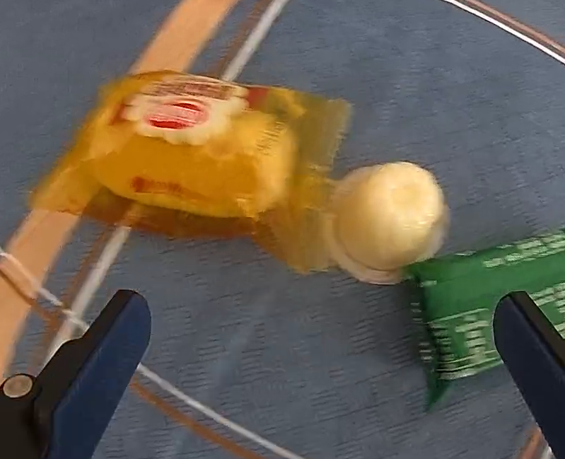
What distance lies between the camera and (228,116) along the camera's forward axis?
0.132 meters

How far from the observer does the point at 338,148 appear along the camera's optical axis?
0.572ft

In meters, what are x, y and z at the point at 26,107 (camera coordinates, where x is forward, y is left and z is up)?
(0.184, 0.130, 0.056)

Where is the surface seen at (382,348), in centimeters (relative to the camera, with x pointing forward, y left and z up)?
(15.6, -3.7, -4.5)

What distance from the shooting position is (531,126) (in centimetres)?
17.4

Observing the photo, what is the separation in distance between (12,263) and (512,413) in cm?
21.7

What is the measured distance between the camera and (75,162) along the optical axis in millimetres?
140

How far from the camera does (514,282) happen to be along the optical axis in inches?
5.34

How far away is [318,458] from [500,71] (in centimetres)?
19.0

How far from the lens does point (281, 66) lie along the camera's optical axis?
18.4cm

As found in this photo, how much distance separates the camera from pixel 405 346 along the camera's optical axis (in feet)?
0.510

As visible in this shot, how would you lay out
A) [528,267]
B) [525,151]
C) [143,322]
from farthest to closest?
1. [525,151]
2. [528,267]
3. [143,322]

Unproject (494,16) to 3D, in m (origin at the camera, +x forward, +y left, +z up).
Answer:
(0.190, -0.112, 0.111)

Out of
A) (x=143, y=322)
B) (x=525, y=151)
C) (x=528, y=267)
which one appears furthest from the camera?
(x=525, y=151)

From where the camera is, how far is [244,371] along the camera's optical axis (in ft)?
0.509

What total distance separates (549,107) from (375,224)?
120mm

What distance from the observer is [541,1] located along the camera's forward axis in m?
0.194

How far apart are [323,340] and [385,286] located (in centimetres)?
3.1

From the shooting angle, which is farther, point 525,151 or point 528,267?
point 525,151

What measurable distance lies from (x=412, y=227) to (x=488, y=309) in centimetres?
4.0

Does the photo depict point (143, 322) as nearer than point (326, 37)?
Yes

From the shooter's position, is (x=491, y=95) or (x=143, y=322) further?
(x=491, y=95)
